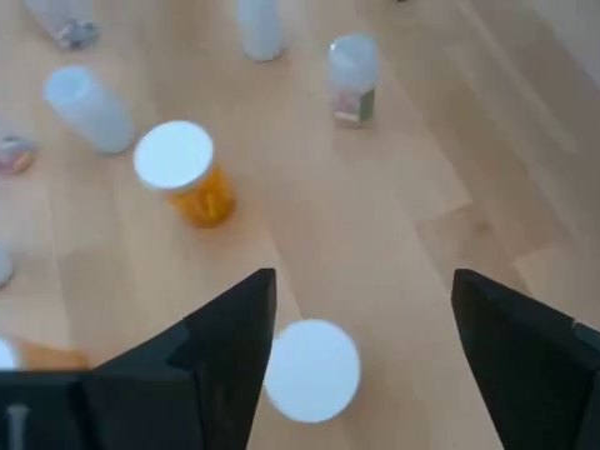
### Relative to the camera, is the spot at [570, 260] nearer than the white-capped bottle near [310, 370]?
no

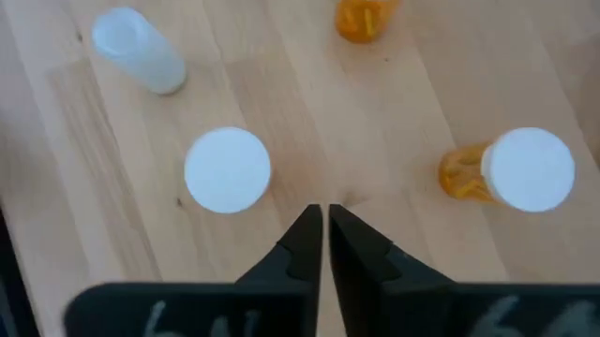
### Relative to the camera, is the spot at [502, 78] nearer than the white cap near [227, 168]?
no

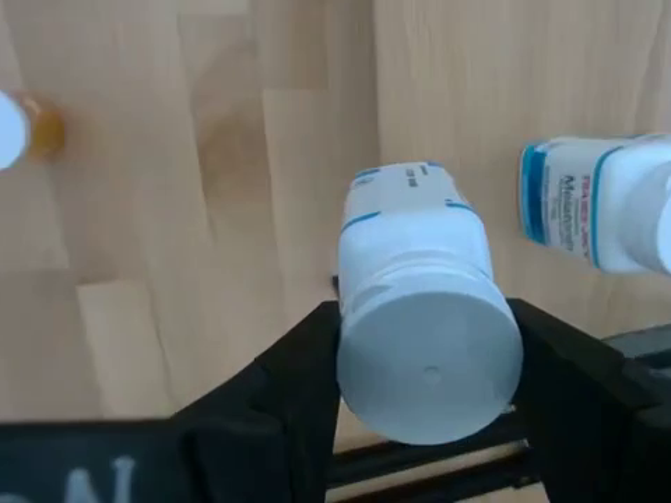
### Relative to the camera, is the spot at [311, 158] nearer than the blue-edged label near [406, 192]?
no

